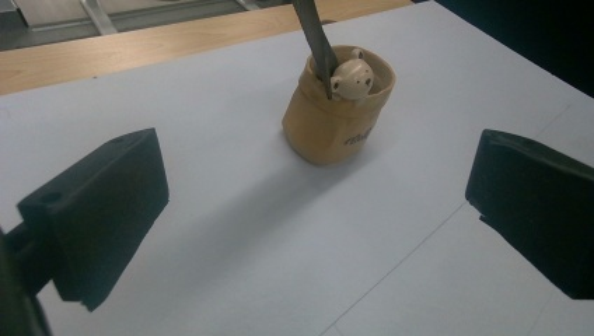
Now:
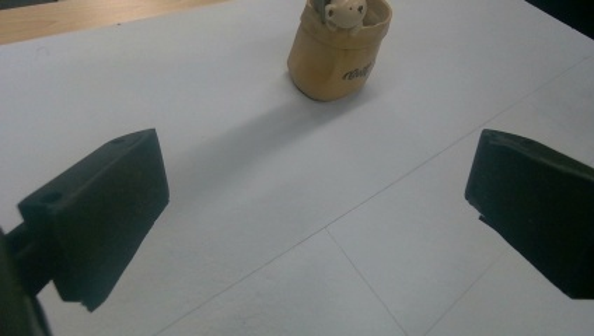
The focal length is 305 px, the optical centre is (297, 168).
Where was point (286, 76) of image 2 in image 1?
[281, 135]
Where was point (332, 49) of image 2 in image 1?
[335, 117]
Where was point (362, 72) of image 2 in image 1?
[363, 136]
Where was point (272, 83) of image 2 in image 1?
[266, 144]
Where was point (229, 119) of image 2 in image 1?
[220, 190]
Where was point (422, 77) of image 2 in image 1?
[420, 132]
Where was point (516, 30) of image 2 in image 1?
[503, 77]
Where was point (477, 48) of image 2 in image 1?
[469, 97]
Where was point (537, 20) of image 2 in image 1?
[520, 67]
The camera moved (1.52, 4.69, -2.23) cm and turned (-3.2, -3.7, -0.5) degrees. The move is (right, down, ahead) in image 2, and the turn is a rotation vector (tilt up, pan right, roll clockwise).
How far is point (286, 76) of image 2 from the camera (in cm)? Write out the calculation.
Same point in image 1: (281, 135)
Lens distortion: small
Without the rotation = (281, 135) rotated by (3.2, 3.7, 0.5) degrees = (301, 118)
Parallax in y = 118 − 76 = 42 px
Pixels from centre = 118 − 168 = -50 px
Depth = (focal length × move down − pixels from centre × move ahead) ÷ parallax = (305 × 4.69 − (-50) × (-2.23)) ÷ 42 = (1430.45 − 111.5) ÷ 42 = 1318.95 ÷ 42 = 31.4 cm
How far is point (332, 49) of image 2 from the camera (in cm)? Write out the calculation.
Same point in image 1: (335, 117)
Lens distortion: small
Without the rotation = (335, 117) rotated by (3.2, 3.7, 0.5) degrees = (356, 99)
Parallax in y = 99 − 49 = 50 px
Pixels from centre = 99 − 168 = -69 px
Depth = (focal length × move down − pixels from centre × move ahead) ÷ parallax = (305 × 4.69 − (-69) × (-2.23)) ÷ 50 = (1430.45 − 153.87) ÷ 50 = 1276.58 ÷ 50 = 25.5 cm
